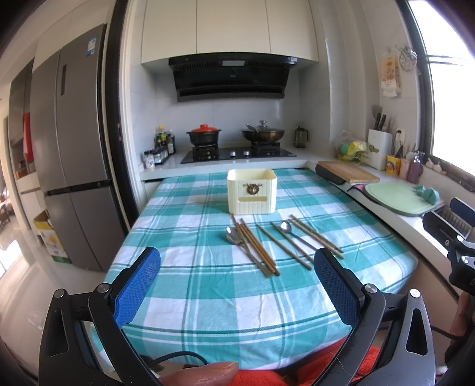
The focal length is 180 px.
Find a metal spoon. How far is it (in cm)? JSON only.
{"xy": [286, 227], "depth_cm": 52.5}
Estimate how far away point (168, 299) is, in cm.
31.3
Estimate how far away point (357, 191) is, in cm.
62.4
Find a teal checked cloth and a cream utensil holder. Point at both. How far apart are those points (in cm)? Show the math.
Teal checked cloth: pixel (210, 303), depth ≈ 31.1 cm
Cream utensil holder: pixel (251, 188), depth ≈ 58.3 cm
Offset in the image plane ≈ 25.4 cm
Depth offset = 58.3 − 31.1 = 27.2 cm
Total distance = √(offset in the image plane² + depth offset²) = √(25.4² + 27.2²) = 37.2 cm
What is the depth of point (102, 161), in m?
0.855
